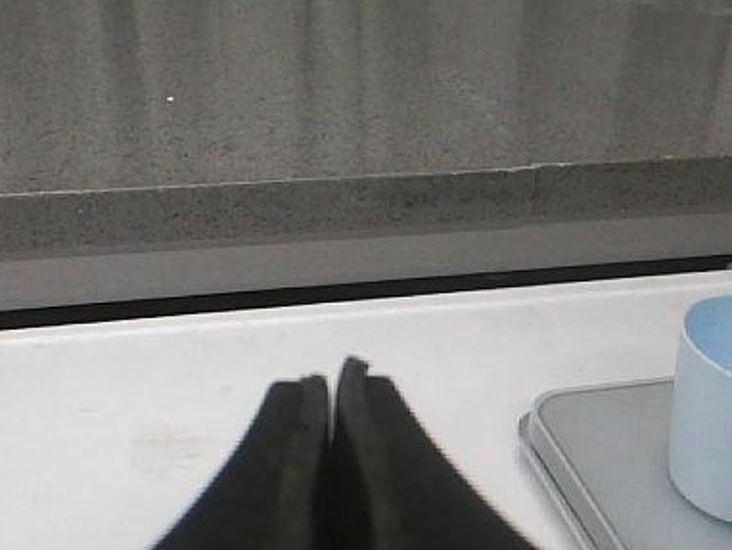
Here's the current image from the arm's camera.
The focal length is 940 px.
Check whether the distance from the camera to the spot at column 326, row 426 is below 2.7 in. Reply YES or NO.

NO.

Camera distance of the spot at column 104, row 209?

22.3 in.

Between the spot at column 142, row 478 and the spot at column 644, row 146, what's the distance?

15.9 in.

